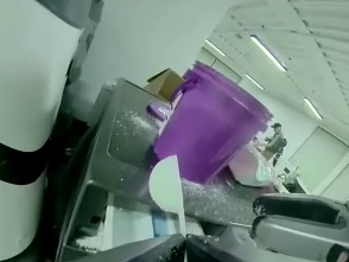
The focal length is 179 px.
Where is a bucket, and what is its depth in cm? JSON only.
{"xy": [208, 136], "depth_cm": 25.5}
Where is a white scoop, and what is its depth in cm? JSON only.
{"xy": [167, 185], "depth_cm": 14.0}
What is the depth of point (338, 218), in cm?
14.0
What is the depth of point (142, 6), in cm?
109.3
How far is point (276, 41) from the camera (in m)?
3.020
